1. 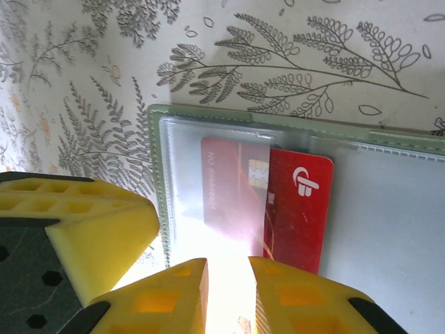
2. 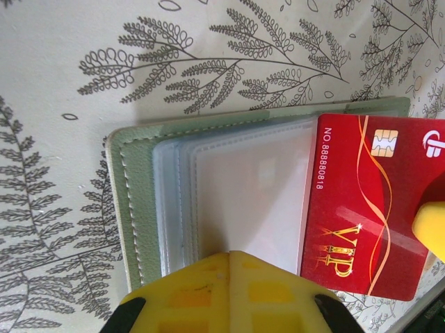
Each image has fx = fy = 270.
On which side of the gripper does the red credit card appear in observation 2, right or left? Right
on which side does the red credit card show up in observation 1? Right
